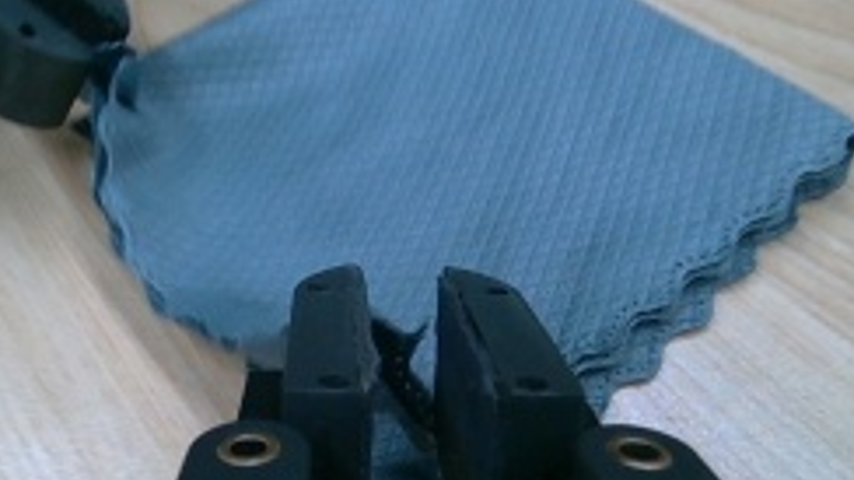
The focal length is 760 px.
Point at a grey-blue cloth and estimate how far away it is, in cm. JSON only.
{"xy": [446, 106], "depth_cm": 16.5}
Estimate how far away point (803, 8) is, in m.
0.172
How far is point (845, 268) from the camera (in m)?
0.135
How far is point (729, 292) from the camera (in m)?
0.135
